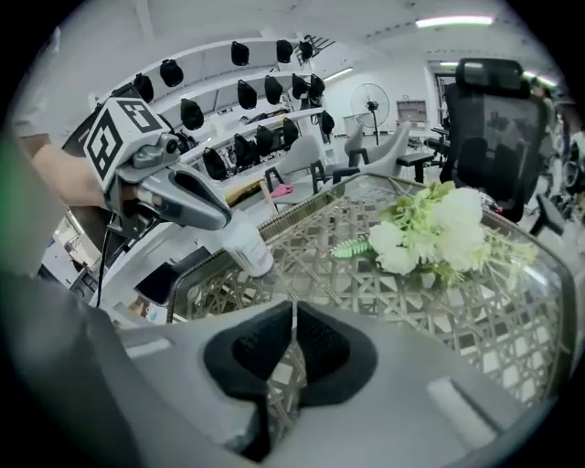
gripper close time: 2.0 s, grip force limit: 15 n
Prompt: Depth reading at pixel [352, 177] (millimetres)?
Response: 388 millimeters

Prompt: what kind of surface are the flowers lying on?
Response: a glass-topped table with a woven lattice pattern

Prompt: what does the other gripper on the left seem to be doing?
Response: it seems to be picking up or setting down a white bottle at the edge of the table.

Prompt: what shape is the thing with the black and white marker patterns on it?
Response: roughly a cube

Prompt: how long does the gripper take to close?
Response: the gripper takes 2.0 s to close.

